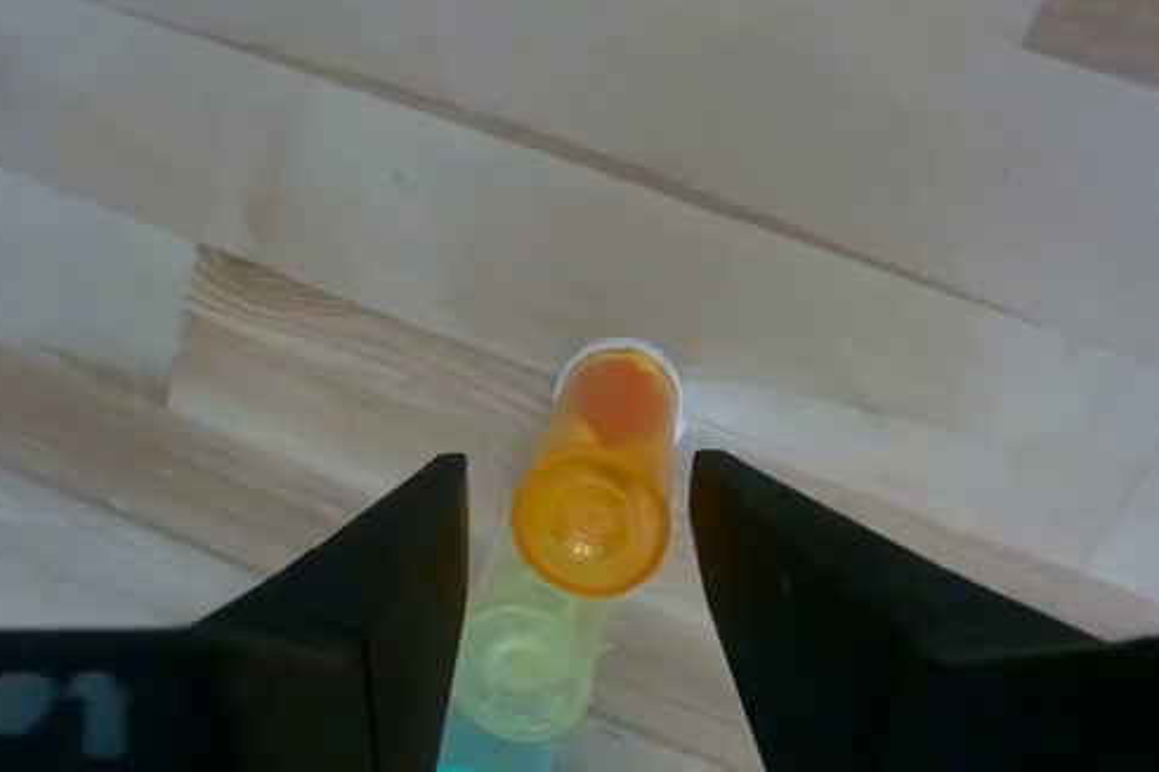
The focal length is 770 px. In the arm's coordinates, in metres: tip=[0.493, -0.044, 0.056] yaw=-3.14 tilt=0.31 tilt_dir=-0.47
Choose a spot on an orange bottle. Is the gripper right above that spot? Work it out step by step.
Orange bottle: at (588, 508)
Going straight down, the gripper lands at: (589, 488)
Offset right in the image ≈ 0.002 m
Offset up in the image ≈ 0.000 m
Image right, in the arm's axes = (cos(yaw), sin(yaw)) = (cos(-3.14), sin(-3.14)) = (-1.000, -0.002)
Image up, in the arm's axes = (-sin(yaw), cos(yaw)) = (0.002, -1.000)
Move = offset right × image right + offset up × image up = 0.002 × (-1.000, -0.002) + 0.000 × (0.002, -1.000) = (-0.002, 0.000) m
Target = tip + move = (0.493, -0.044) + (-0.002, 0.000) = (0.491, -0.044) m
Distance to move = √((-0.002)² + 0.000²) = 0.002 m
Lined up (within 0.02 m)? 0.002 < 0.02, so yes
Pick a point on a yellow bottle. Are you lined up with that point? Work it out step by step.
Yellow bottle: at (525, 659)
Going straight down, the gripper lands at: (589, 488)
Offset right in the image ≈ -0.008 m
Offset up in the image ≈ -0.026 m
Image right, in the arm's axes = (cos(yaw), sin(yaw)) = (cos(-3.14), sin(-3.14)) = (-1.000, -0.002)
Image up, in the arm's axes = (-sin(yaw), cos(yaw)) = (0.002, -1.000)
Move = offset right × image right + offset up × image up = -0.008 × (-1.000, -0.002) + (-0.026) × (0.002, -1.000) = (0.008, 0.026) m
Target = tip + move = (0.493, -0.044) + (0.008, 0.026) = (0.501, -0.018) m
Distance to move = √(0.008² + 0.026²) = 0.027 m
Lined up (within 0.02 m)? 0.027 ≥ 0.02, so no
